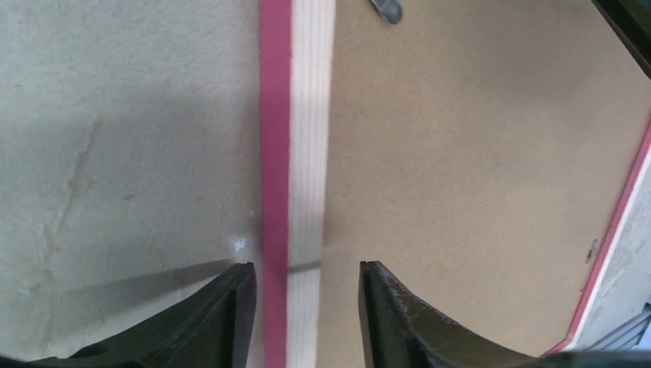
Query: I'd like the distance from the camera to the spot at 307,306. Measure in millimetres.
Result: I'd say 157 mm.
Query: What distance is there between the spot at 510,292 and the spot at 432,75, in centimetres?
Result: Straight line: 19.1 cm.
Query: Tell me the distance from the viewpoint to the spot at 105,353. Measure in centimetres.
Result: I'd estimate 6.8 cm.
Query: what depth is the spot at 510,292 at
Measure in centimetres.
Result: Roughly 28.7 cm from the viewpoint.
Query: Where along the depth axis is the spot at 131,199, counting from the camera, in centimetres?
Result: It's 12.4 cm away.
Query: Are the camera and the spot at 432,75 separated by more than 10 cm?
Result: yep
